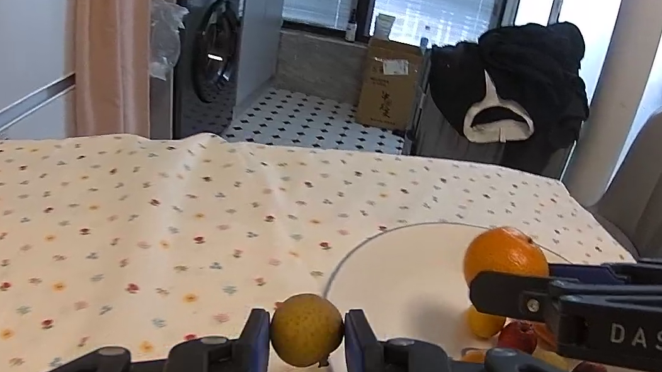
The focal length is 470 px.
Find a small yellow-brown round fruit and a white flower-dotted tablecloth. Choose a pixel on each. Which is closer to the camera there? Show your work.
Small yellow-brown round fruit: at (306, 336), depth ≈ 14.5 cm
White flower-dotted tablecloth: at (62, 230), depth ≈ 29.6 cm
Comparison: 14.5 < 29.6
Closer to the camera: small yellow-brown round fruit
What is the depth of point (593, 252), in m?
0.374
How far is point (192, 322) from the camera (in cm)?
25.2
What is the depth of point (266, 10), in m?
2.255
